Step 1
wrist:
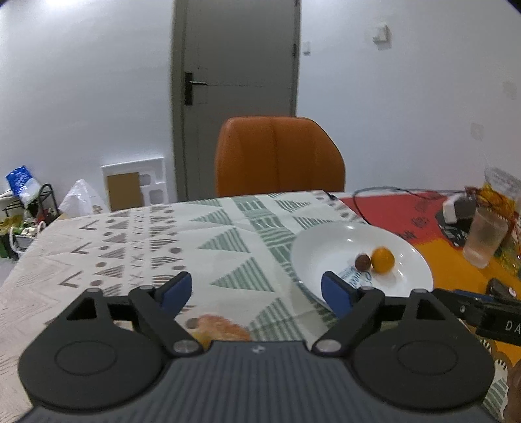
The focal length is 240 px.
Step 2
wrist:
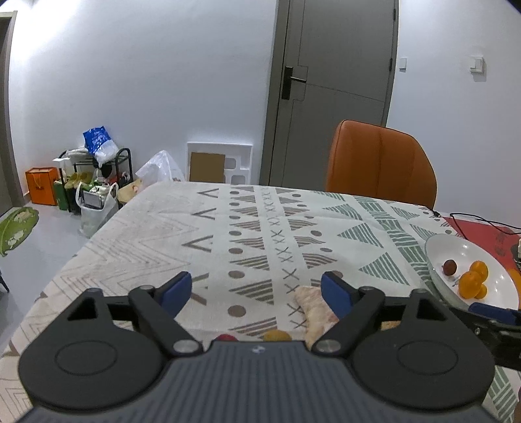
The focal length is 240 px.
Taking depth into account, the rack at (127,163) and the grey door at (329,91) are 154 centimeters apart.
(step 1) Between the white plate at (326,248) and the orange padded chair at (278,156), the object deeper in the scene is the orange padded chair.
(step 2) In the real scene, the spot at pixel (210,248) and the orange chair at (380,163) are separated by 70 centimeters, point to point.
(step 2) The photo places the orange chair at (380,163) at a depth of 77 centimeters.
